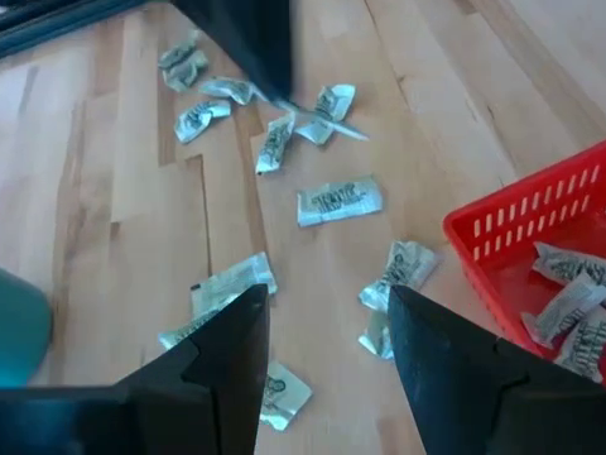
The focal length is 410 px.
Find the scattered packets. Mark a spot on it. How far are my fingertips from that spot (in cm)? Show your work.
Where the fingertips would meet: at (330, 302), depth ≈ 11.0 cm
Scattered packets: at (336, 200), depth ≈ 29.4 cm
Ahead = object depth - fingertip depth = 29.4 - 11.0 = 18.4 cm
Right of the fingertips ≈ 2.1 cm
Down from the fingertips ≈ -4.1 cm
Distance = sqrt(ahead^2 + right^2 + down^2) = sqrt(18.4^2 + 2.1^2 + (-4.1)^2) = 19.0 cm
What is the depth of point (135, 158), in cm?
37.5
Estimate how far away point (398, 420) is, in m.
0.222
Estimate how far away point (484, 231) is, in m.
0.225
